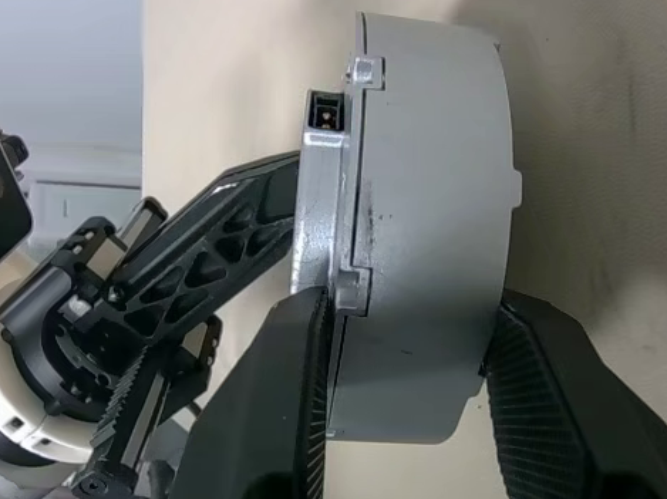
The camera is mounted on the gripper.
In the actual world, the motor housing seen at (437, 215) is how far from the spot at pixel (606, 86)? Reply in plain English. Around 52 millimetres.
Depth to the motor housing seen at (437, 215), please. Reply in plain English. The motor housing seen at (437, 215) sits about 83 millimetres away.
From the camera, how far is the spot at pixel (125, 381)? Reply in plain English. The camera is 155 millimetres from the spot at pixel (125, 381).
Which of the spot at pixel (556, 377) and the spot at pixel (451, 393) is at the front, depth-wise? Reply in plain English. The spot at pixel (556, 377) is closest.
